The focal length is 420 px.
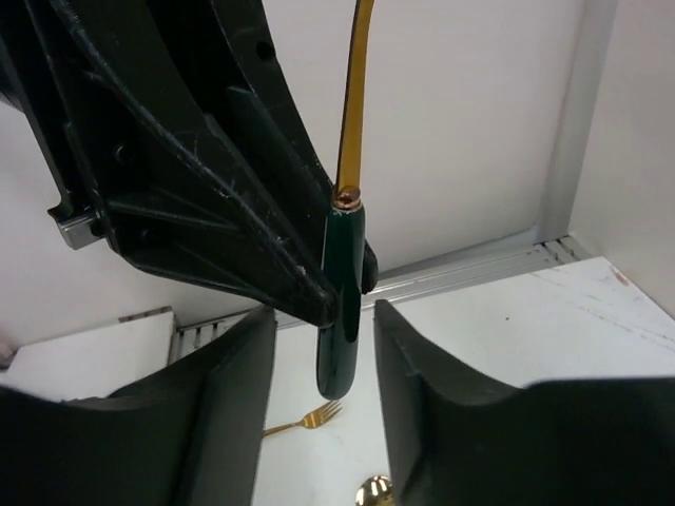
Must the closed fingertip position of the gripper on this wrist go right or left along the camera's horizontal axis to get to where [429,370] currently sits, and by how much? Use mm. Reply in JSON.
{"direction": "right", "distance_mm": 23}

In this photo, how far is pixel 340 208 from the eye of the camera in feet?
0.363

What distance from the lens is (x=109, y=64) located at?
0.102 metres

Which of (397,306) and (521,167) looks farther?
(521,167)

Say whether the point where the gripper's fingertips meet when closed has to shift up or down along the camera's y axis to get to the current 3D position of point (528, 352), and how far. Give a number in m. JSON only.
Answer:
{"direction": "down", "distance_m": 0.113}

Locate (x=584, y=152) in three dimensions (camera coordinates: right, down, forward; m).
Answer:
(0.394, -0.167, 0.663)

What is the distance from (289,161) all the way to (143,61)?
0.047m

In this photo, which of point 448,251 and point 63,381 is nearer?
point 63,381

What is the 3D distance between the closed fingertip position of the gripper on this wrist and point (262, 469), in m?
0.431

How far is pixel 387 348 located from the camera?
99mm

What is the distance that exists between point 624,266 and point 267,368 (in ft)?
2.276

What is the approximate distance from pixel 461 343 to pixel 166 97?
55.8 cm

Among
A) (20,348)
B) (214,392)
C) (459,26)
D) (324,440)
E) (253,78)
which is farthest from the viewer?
(20,348)

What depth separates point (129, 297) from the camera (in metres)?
0.720

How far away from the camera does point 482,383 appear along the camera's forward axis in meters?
0.076

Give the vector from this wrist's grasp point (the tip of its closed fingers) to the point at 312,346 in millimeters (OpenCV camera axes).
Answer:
(-36, 118, 483)

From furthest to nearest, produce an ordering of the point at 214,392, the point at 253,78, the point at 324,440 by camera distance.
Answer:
the point at 324,440 → the point at 253,78 → the point at 214,392

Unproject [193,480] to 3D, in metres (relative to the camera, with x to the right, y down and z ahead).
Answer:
(-0.023, 0.035, 0.065)

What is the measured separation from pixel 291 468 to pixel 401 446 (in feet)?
1.553

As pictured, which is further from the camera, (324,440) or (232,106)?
(324,440)

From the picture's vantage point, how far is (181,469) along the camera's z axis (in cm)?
6.0

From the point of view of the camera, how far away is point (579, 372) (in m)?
0.531

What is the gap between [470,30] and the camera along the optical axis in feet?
1.876

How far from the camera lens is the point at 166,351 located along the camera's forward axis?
2.182 ft

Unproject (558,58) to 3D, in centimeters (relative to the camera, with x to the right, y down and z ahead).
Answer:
(33.4, -30.1, 62.8)

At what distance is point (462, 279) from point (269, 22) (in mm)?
489

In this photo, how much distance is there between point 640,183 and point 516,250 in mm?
227
